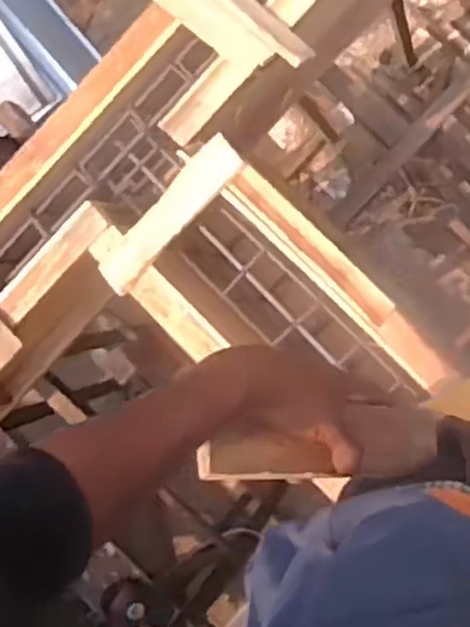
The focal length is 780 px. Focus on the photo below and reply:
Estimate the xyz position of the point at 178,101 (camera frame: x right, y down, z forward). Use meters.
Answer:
(-0.108, -0.400, 1.469)

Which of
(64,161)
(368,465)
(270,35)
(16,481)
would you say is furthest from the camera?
(64,161)

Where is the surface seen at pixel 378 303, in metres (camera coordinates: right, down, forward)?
(0.258, -0.017, 1.401)

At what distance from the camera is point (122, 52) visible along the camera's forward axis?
147.2cm

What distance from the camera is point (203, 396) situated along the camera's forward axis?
0.517 metres

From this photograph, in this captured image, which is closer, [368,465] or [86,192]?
[368,465]

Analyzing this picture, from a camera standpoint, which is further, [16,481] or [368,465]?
[368,465]

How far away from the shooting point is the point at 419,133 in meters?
1.764

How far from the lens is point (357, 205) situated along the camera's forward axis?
1.880m

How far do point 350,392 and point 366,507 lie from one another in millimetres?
117

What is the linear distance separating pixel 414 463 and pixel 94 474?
284mm

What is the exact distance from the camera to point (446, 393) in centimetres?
135.4

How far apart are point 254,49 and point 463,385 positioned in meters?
0.703

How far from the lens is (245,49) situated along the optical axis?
139.0cm

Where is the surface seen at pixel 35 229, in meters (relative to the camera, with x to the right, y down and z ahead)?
(-0.386, -0.165, 1.565)

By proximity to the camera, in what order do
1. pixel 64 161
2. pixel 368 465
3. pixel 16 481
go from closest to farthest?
pixel 16 481 → pixel 368 465 → pixel 64 161

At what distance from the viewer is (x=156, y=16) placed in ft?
4.726

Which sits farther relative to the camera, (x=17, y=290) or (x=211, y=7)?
(x=17, y=290)

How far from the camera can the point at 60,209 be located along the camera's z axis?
1560mm

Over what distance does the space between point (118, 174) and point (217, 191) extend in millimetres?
226

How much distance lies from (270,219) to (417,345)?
1.170 feet

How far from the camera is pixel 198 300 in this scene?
1.515 meters

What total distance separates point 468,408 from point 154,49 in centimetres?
86.2
